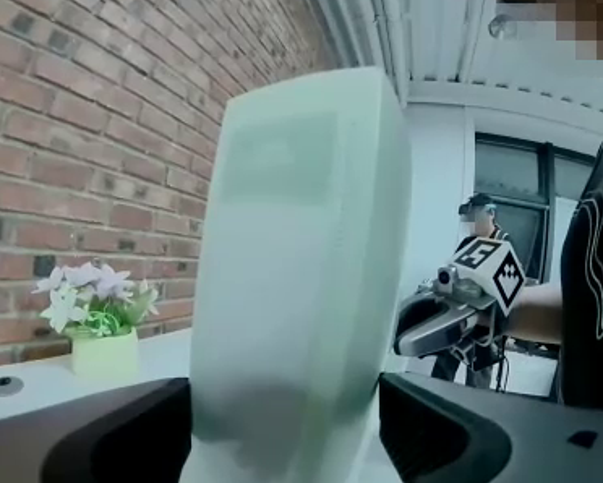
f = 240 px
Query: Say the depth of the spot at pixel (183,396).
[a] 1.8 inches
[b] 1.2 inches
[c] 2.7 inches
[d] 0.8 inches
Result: c
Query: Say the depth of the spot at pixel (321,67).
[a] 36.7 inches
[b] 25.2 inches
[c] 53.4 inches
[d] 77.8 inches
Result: c
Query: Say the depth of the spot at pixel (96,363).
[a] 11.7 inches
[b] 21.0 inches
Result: a
